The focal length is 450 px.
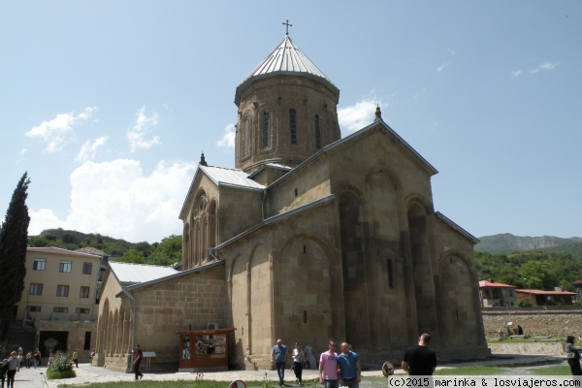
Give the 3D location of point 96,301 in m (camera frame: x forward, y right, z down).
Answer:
(42.31, -18.19, 10.02)

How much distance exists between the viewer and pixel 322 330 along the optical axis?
51.1ft

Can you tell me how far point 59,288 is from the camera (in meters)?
41.1

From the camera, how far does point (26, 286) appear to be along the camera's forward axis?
130 ft

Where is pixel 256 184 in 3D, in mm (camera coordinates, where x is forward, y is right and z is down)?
(22672, -1725, -462)

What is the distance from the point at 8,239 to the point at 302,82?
82.5ft

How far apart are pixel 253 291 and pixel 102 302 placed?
10947 mm

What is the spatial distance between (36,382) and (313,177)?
1265cm

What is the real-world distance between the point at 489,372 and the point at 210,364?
9.07 metres

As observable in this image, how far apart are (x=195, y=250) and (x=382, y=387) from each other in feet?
51.0

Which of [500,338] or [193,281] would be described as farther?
[500,338]

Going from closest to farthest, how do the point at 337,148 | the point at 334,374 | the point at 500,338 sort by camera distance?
the point at 334,374, the point at 337,148, the point at 500,338

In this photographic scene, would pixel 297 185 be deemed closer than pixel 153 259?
Yes

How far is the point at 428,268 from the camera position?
753 inches

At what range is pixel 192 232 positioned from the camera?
24.5m

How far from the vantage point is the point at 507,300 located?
2436 inches

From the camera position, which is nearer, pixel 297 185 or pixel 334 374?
pixel 334 374

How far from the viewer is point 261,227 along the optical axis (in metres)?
15.8

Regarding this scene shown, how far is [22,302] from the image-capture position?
39.2 meters

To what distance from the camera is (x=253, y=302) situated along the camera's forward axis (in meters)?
16.0

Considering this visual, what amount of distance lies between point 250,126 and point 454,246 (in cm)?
1270

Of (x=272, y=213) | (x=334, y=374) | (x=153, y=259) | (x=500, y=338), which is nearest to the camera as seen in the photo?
(x=334, y=374)

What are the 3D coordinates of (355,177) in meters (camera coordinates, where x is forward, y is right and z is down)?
(18.09, 2.58, -0.64)
